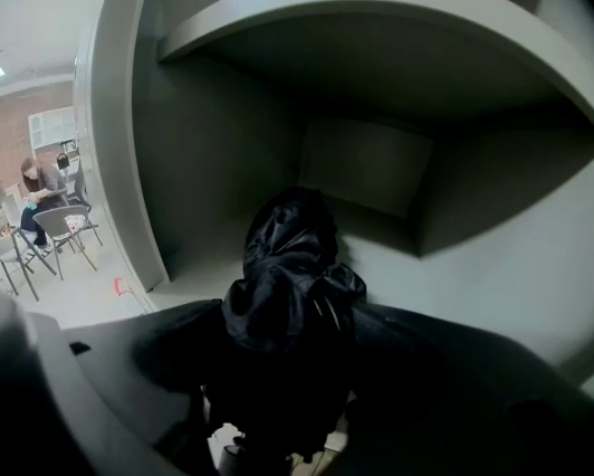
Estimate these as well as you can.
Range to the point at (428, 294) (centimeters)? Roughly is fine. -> Roughly 17cm from the viewpoint.
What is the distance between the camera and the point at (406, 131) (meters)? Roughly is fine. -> 0.28m from the camera.
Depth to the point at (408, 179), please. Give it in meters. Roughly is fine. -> I'd estimate 0.32m.
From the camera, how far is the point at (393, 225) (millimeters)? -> The camera is 326mm from the point at (393, 225).
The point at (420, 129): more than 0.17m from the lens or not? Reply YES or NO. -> YES.
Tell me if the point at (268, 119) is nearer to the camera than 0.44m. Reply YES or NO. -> YES.
